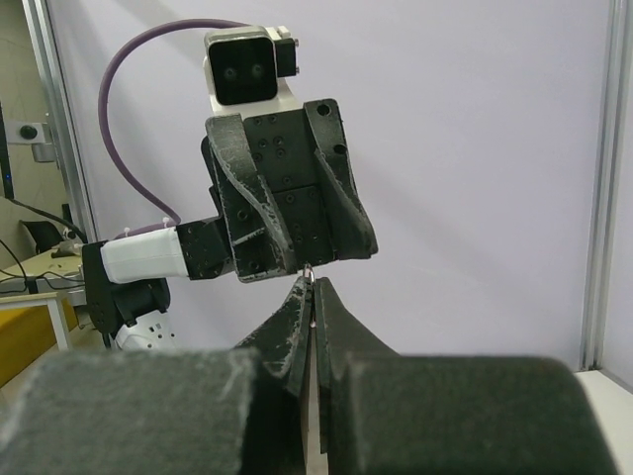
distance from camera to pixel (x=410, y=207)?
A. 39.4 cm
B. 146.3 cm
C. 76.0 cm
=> C
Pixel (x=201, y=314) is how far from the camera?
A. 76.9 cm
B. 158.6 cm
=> A
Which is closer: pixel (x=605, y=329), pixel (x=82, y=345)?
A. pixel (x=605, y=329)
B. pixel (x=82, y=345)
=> A
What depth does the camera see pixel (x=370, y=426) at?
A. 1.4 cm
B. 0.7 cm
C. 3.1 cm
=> C
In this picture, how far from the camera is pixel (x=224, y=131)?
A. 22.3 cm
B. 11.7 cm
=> A
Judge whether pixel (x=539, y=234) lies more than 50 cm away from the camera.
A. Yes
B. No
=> A
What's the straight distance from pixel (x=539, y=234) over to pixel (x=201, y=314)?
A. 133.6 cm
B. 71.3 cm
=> B
